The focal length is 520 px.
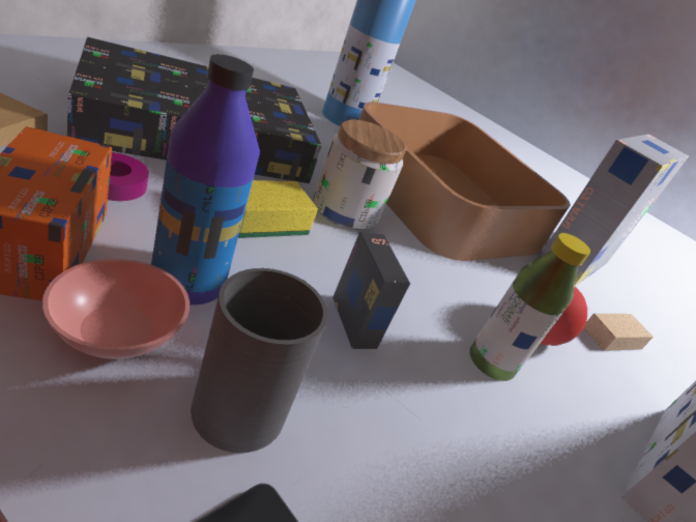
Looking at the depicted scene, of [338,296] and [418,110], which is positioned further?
[418,110]

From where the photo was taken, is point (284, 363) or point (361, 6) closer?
point (284, 363)

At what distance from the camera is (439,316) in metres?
0.56

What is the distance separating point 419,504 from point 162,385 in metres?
0.20

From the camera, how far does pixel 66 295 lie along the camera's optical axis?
1.307 ft

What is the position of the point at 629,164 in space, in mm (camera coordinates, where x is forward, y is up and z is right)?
(626, 120, 348)

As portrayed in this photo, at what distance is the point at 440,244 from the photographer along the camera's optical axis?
0.66 m

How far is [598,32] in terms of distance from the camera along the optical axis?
1070mm

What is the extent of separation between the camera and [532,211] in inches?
26.59

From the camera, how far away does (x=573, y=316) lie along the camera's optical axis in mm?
534

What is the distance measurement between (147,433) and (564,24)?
1.15 metres

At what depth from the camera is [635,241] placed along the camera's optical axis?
0.94 metres

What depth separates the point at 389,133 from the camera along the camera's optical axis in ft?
2.09

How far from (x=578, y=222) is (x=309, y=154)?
1.211 feet

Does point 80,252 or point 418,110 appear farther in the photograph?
point 418,110

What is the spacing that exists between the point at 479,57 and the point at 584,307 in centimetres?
88.7

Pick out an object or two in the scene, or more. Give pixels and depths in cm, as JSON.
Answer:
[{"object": "box", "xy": [370, 290], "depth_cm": 45.2}, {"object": "sponge", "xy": [277, 210], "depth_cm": 55.5}, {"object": "bowl", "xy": [115, 308], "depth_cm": 42.4}]

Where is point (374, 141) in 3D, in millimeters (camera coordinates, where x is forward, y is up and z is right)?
(599, 138, 31)
